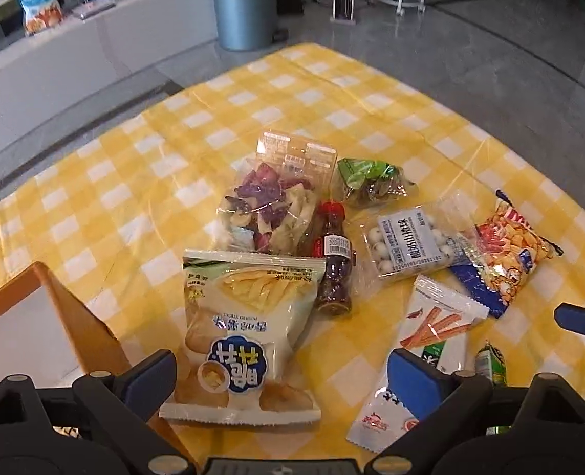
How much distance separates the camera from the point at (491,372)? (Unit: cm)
About 22.5 centimetres.
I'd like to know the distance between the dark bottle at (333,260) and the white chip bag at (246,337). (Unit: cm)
About 8.9 centimetres.
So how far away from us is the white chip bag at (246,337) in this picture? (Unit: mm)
About 226 millimetres.
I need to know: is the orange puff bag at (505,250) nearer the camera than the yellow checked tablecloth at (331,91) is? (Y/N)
Y.
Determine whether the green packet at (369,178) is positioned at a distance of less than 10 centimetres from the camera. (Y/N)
N.
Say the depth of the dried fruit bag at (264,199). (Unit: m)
About 0.277 metres.
